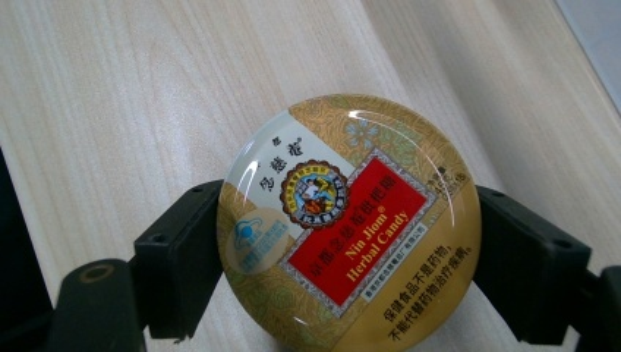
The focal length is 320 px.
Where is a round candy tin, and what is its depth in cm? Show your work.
Position in the image: (350, 216)
Opposite edges: (218, 222), (479, 222)
Size in pixels = 479 − 218 = 261 px
True size ≈ 6.0 cm
Depth = focal length × true size ÷ size in pixels = 320 × 6.0 ÷ 261 = 7.4 cm
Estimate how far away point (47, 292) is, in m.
0.117
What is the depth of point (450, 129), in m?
0.112
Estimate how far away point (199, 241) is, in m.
0.072
